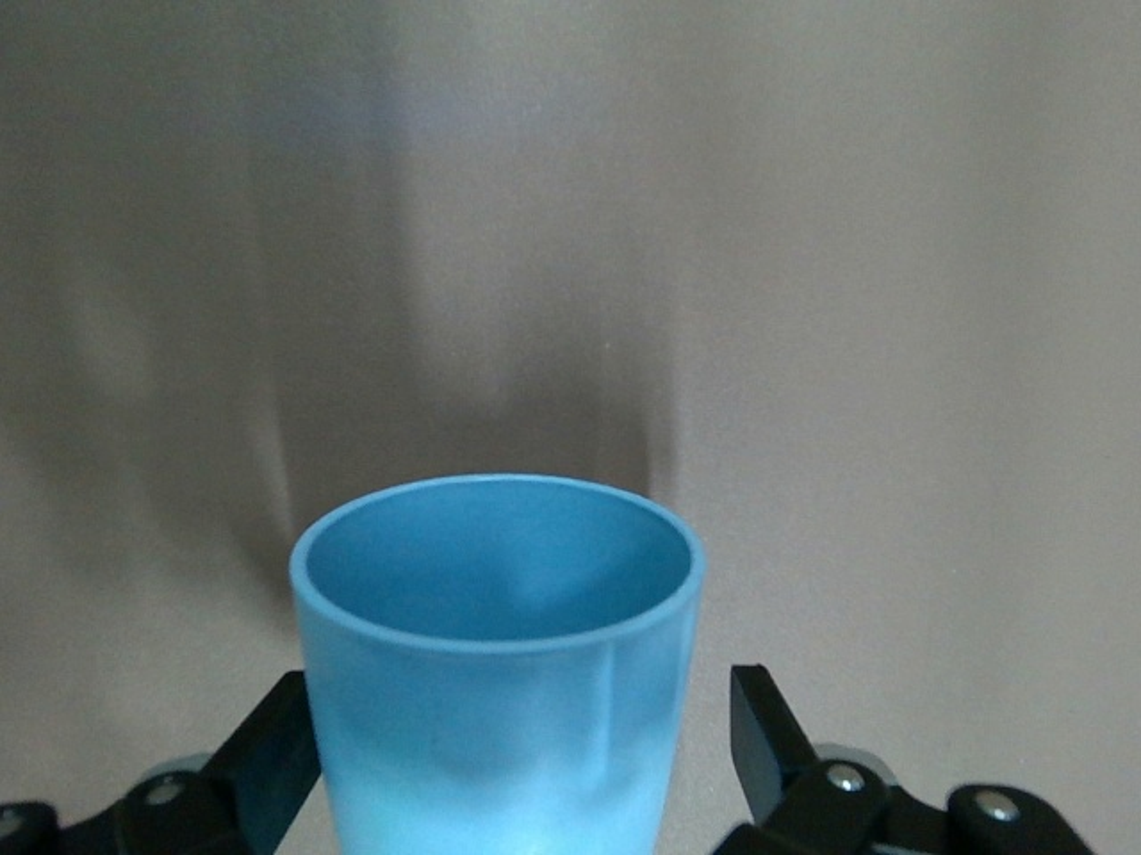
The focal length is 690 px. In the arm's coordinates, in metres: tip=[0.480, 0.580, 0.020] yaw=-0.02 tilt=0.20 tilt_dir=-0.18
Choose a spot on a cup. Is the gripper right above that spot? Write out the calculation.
Cup: pixel (501, 715)
Spot straight below the gripper: (529, 681)
Error right in the picture ≈ -0.011 m
Error up in the picture ≈ 0.025 m (as if seen from straight overhead; perspective puts the point's pixel below the landing spot)
Picture right, in the arm's axes = (cos(yaw), sin(yaw)) = (cos(-0.02), sin(-0.02)) = (1.000, -0.020)
Picture up, in the arm's axes = (-sin(yaw), cos(yaw)) = (0.020, 1.000)
Move = error right · picture right + error up · picture up = -0.011 · (1.000, -0.020) + 0.025 · (0.020, 1.000) = (-0.010, 0.025) m
Goal = tip + move = (0.480, 0.580) + (-0.010, 0.025) = (0.470, 0.605) m
Distance to move = √((-0.010)² + 0.025²) = 0.027 m
Lined up (within 0.02 m)? 0.027 ≥ 0.02, so no
